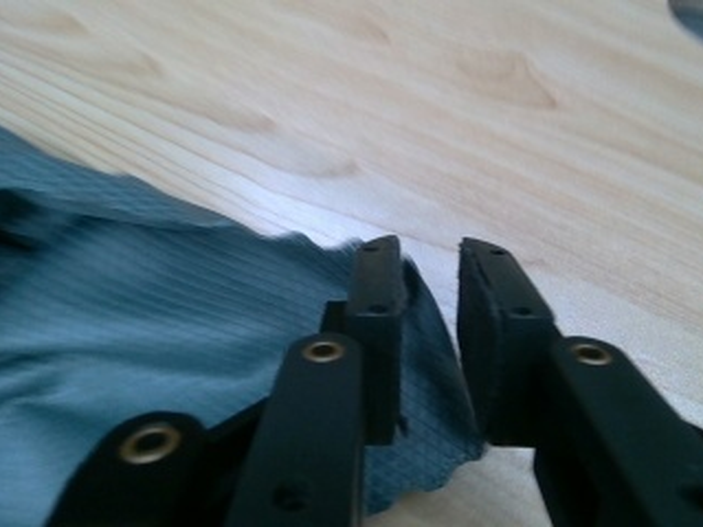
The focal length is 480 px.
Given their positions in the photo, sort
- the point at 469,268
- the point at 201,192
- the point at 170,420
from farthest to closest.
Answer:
the point at 201,192 → the point at 469,268 → the point at 170,420

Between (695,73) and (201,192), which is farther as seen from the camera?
(695,73)

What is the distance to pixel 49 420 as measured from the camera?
0.10 metres

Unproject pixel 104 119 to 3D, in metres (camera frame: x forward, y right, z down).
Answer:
(0.164, -0.081, -0.048)

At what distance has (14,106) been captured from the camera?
16.7 centimetres

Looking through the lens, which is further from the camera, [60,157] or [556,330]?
[60,157]

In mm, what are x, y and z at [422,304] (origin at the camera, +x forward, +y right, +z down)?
(111, 17, 10)

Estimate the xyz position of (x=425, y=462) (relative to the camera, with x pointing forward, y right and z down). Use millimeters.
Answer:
(97, 15, 41)

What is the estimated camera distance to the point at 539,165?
154mm

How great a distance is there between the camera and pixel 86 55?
17.6cm

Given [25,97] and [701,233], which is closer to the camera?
[701,233]

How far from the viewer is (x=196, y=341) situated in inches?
4.26

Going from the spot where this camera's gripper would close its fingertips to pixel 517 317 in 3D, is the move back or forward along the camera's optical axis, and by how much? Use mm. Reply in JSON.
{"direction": "back", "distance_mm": 40}

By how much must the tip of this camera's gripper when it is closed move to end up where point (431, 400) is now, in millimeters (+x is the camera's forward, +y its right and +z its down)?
(-12, -1, 22)

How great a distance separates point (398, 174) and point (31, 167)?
0.332 feet

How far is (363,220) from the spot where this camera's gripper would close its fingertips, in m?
0.04

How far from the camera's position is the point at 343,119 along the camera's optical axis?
0.534ft

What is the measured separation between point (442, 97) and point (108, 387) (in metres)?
0.14

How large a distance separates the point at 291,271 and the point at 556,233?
3.26 inches

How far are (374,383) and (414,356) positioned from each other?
0.097 feet

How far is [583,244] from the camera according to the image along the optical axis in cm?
14.1

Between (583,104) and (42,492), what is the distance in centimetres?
18.8

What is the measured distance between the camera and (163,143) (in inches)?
6.27

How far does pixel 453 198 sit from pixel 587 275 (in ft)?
0.15

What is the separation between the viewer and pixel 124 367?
0.345 feet

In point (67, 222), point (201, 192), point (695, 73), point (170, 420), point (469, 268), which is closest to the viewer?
point (170, 420)

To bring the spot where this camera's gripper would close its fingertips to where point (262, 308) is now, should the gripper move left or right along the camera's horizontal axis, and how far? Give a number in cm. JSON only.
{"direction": "left", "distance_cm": 3.8}
